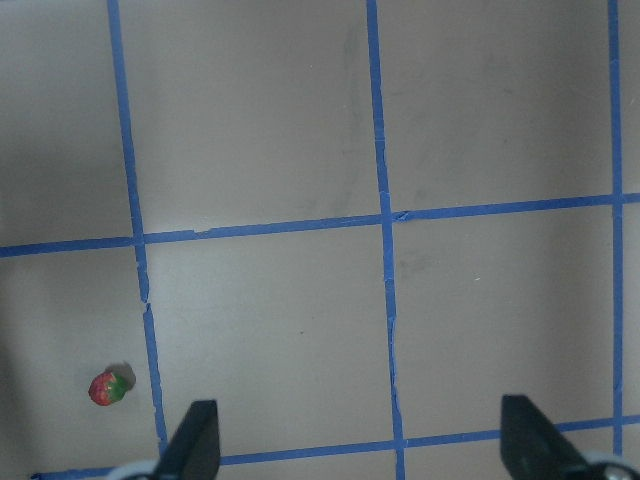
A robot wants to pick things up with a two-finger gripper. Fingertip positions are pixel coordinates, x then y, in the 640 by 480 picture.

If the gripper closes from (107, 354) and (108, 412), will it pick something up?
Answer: Yes

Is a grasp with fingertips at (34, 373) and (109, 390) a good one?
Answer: No

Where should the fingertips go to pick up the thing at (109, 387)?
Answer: [[92, 366], [132, 403]]

